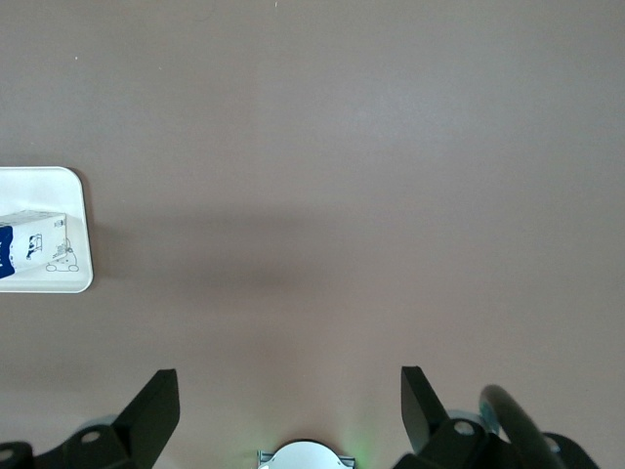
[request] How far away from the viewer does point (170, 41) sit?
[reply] 58.4 centimetres
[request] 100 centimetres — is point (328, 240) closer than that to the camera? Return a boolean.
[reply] True
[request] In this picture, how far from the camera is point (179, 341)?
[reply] 68.7 centimetres
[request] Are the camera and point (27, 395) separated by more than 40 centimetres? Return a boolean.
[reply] True
